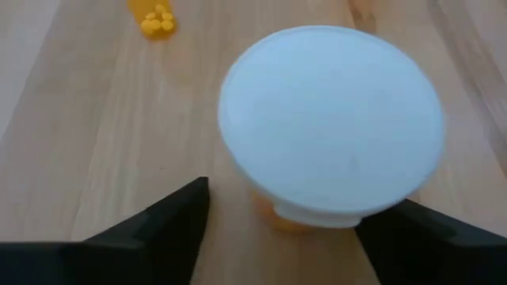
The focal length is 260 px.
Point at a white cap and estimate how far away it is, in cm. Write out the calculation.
Location: (331, 126)
Endpoints: (264, 38), (398, 202)
Size in the image = √((398 − 264)² + (202 − 38)²) = 212 px
True size ≈ 4.4 cm
Distance from the camera = focal length × true size / size in the image = 260 × 4.4 / 212 = 5.4 cm
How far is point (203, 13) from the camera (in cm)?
15.7
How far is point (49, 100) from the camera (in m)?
0.134
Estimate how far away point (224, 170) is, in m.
0.116
